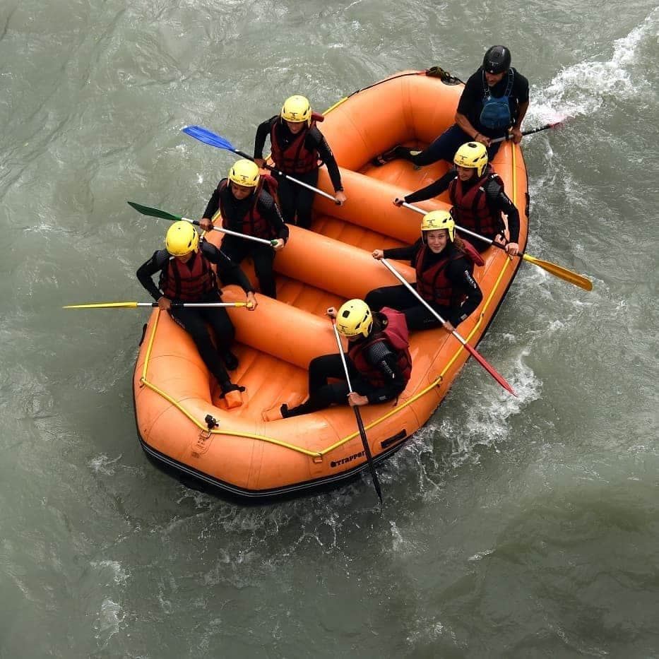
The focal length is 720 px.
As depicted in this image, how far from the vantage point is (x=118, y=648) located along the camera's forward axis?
5047 millimetres

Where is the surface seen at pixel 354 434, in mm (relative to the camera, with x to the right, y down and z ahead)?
(171, 710, 4887)

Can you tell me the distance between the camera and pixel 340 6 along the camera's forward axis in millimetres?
8812

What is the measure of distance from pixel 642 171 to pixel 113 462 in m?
5.66

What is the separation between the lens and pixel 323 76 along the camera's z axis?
26.9 ft

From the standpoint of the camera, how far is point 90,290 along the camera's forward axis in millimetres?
6676

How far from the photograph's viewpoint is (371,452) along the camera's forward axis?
4977mm

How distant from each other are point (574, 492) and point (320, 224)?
297 cm

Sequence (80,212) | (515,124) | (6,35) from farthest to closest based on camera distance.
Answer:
(6,35) > (80,212) > (515,124)

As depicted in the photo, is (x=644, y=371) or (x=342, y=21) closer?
(x=644, y=371)

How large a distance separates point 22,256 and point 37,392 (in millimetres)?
1511

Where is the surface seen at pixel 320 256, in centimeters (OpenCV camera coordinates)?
(-7, -57, 562)

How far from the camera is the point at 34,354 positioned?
632 cm

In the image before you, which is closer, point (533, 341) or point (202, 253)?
point (202, 253)

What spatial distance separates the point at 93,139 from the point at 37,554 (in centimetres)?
444

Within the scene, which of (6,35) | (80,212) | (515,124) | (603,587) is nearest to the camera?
(603,587)

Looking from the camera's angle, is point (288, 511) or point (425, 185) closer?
point (288, 511)

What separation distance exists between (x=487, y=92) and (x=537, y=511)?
327 centimetres

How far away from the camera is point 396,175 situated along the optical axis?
21.6 feet

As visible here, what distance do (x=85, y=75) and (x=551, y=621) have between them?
7313 mm

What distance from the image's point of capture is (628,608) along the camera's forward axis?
4.94 meters

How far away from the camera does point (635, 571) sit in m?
5.04

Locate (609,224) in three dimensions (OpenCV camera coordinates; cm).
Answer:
(265, -99, 687)
